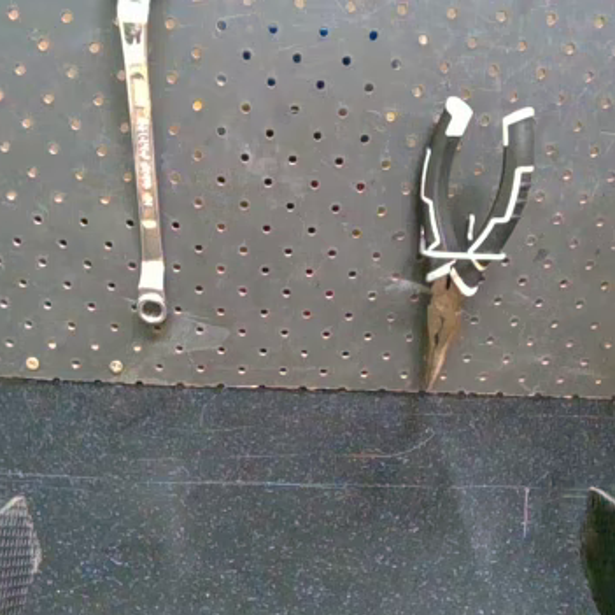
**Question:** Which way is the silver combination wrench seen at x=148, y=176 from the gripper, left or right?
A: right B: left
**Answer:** B

